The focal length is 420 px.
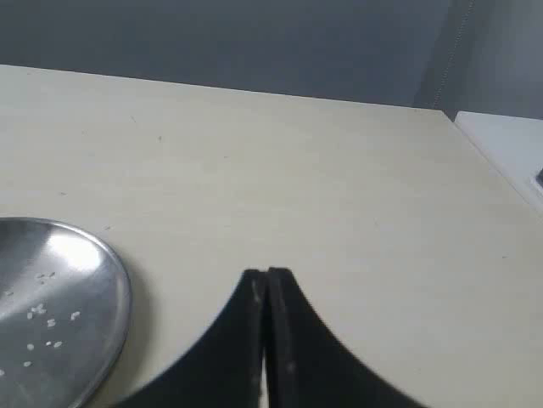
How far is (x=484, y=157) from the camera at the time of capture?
0.591 m

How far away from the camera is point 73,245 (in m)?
0.344

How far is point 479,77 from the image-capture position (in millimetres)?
944

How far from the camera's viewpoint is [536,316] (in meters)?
0.361

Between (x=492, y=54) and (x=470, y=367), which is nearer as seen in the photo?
(x=470, y=367)

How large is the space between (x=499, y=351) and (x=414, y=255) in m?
0.107

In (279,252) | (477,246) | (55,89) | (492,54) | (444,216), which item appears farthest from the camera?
(492,54)

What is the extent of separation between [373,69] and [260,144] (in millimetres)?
533

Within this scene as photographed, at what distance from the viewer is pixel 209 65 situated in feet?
2.969

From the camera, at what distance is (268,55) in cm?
90.9

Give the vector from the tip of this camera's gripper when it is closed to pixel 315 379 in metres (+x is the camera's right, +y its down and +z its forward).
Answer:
(0.008, -0.002, -0.054)

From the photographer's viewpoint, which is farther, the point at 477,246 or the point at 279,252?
the point at 477,246

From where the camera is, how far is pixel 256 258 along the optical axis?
37.3 centimetres

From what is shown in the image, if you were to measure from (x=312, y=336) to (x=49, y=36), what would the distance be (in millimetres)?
935

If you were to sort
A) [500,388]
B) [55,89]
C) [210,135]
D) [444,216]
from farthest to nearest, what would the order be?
1. [55,89]
2. [210,135]
3. [444,216]
4. [500,388]

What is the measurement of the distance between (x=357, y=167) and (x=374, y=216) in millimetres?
94

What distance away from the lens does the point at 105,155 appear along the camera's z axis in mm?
472

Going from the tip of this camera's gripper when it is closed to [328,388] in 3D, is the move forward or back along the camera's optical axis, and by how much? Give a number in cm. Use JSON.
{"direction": "back", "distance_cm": 5.7}

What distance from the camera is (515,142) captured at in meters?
0.630

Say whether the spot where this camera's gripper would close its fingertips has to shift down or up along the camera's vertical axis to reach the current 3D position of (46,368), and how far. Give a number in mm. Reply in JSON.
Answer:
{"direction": "down", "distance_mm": 83}

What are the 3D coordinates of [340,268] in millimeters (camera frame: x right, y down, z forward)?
(63, 73, 377)

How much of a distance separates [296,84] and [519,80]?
0.482 metres

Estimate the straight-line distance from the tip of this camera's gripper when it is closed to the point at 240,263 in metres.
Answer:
0.249

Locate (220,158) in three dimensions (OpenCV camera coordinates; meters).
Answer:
(-0.060, -0.034, 0.499)

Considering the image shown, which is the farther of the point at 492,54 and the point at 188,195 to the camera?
the point at 492,54

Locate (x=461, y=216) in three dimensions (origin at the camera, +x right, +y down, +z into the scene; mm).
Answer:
(212, 33, 468)

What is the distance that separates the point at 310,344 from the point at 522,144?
0.670 metres
